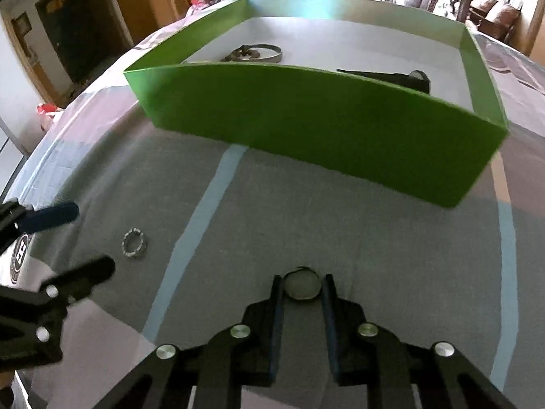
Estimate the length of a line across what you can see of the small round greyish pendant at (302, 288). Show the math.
True span ≈ 1.9 cm
Edges: (302, 266), (302, 301)
Apparent span = 301 − 266 = 35 px
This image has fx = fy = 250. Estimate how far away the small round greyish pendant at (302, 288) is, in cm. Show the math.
Depth = focal length × true span / apparent span = 250 × 1.9 / 35 = 13.6 cm
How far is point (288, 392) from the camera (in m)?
0.105
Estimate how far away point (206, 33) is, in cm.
21.0
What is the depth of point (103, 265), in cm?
11.4
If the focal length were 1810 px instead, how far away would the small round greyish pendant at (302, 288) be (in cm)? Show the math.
Depth = focal length × true span / apparent span = 1810 × 1.9 / 35 = 98.3 cm
